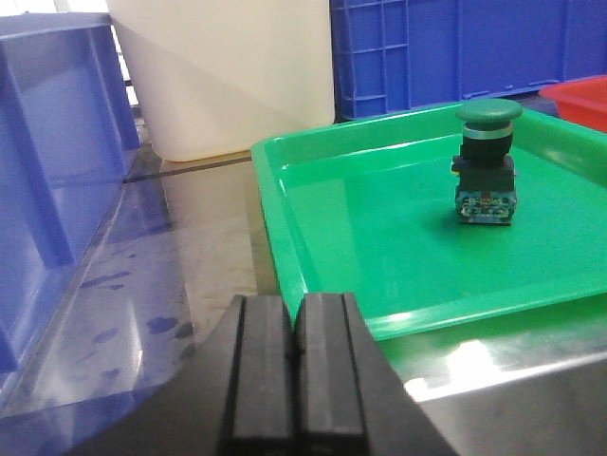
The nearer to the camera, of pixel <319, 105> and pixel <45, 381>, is pixel <45, 381>.
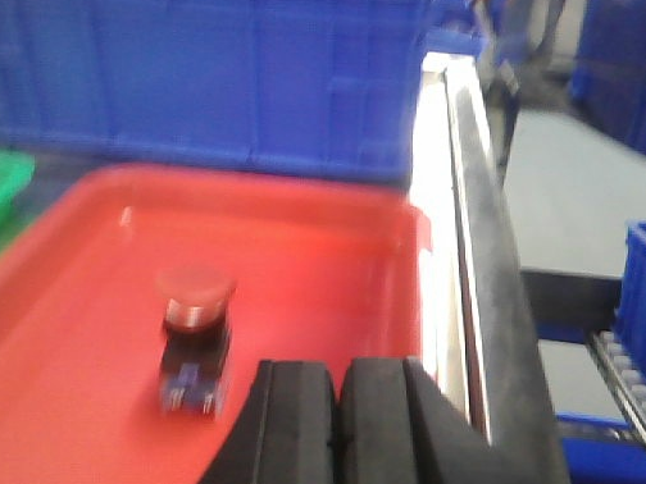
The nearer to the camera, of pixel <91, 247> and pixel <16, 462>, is pixel <16, 462>.
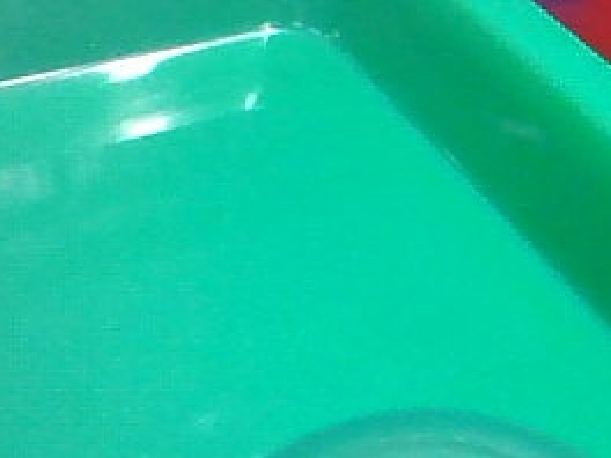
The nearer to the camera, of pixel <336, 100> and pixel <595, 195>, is pixel <595, 195>.
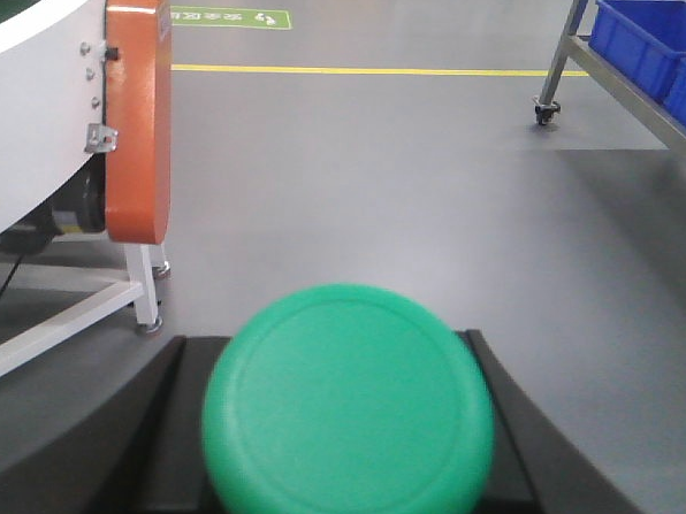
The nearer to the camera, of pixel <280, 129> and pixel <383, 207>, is pixel <383, 207>.
